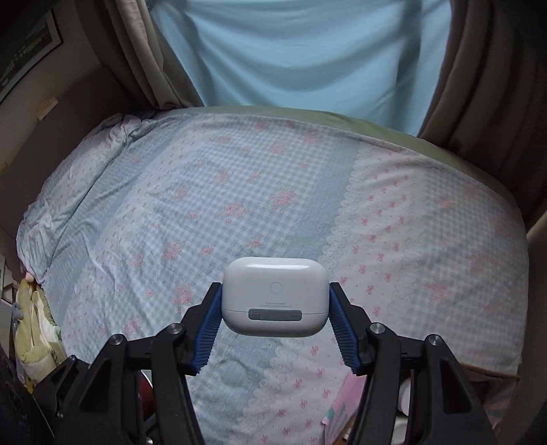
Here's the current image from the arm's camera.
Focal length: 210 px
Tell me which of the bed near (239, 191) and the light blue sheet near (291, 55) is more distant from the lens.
The light blue sheet lies farther out.
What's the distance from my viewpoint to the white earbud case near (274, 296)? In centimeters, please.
Close to 10.0 cm.
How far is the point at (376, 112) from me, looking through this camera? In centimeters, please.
The camera is 66.1 cm from the point at (376, 112).
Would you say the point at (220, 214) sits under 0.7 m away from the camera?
yes
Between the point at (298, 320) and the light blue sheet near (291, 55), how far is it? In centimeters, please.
I get 89.5 cm.
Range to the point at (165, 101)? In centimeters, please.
I'd estimate 77.6 cm.
